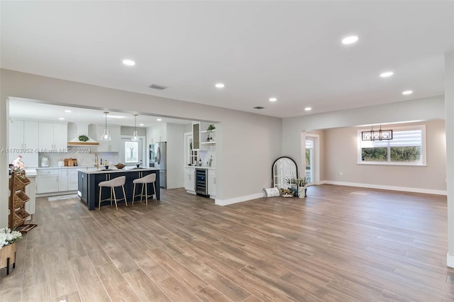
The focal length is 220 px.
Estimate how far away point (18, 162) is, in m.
4.49
